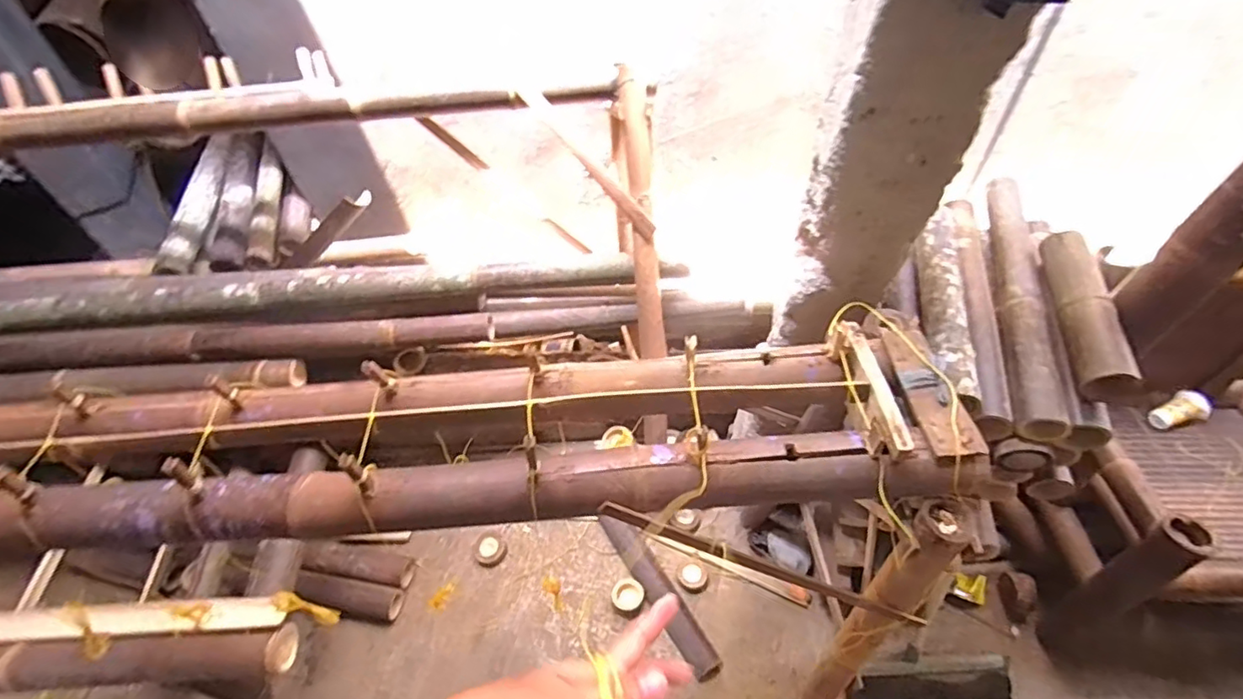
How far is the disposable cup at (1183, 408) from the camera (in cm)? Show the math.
Endpoints: (1146, 419), (1211, 402)
Actual size ≈ 15.7 cm
Apparent size = √((1211 - 1146)² + (419 - 402)²) = 67 px
Focal length ≈ 590 px
Depth = focal length · actual size / apparent size = 590 · 15.7 / 67 = 138.3 cm
